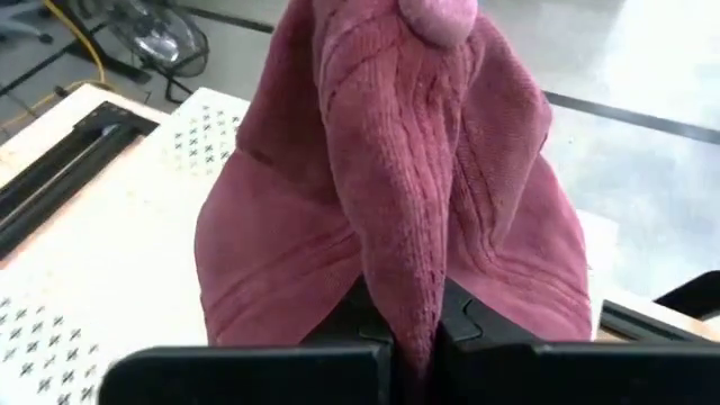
How far does the camera sit from the point at (x=134, y=162)?
(A) 0.291 m
(B) 0.482 m
Answer: (B)
What's the spatial distance between the point at (x=597, y=51) and the point at (x=251, y=231)?
(A) 4.389 m
(B) 2.264 m
(C) 1.168 m
(D) 8.508 m
Answer: (B)
how far between the point at (x=134, y=162) and the point at (x=169, y=209)
(A) 0.068 m
(B) 0.110 m
Answer: (B)
